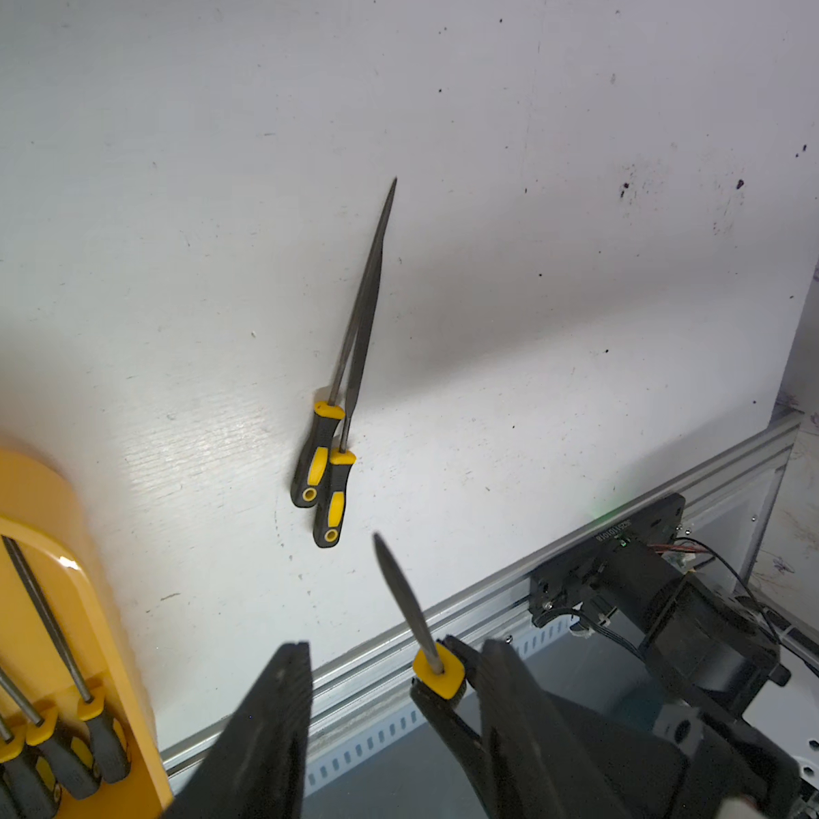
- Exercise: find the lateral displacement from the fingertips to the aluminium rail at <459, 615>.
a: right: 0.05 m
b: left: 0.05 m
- a
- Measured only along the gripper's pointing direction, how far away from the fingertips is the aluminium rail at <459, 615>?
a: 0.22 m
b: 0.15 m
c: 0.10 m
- a
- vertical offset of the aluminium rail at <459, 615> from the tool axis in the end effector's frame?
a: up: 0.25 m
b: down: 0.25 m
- b
